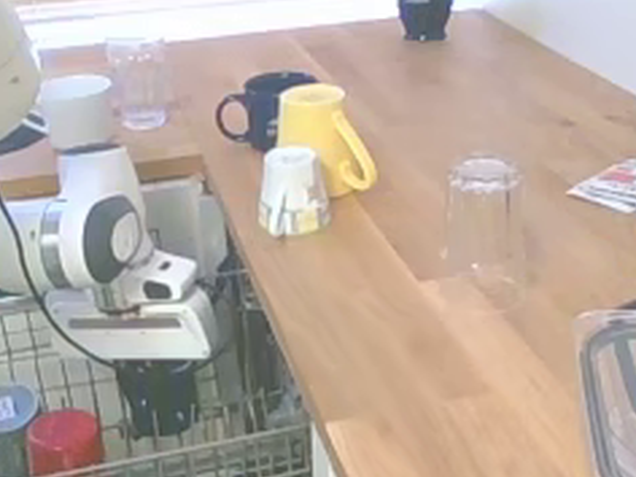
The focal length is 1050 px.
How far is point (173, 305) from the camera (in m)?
1.154
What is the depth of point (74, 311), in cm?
120.8
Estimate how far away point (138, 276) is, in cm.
114.6
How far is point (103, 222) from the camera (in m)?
1.045
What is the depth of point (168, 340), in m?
1.183
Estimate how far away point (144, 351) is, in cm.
120.0
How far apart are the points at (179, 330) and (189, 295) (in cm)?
4.3
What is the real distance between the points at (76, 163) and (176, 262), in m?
0.165
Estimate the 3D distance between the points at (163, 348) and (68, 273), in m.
0.187
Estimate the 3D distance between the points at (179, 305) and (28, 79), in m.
0.357
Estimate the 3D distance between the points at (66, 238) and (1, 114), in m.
0.185
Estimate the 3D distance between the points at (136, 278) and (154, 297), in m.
0.029
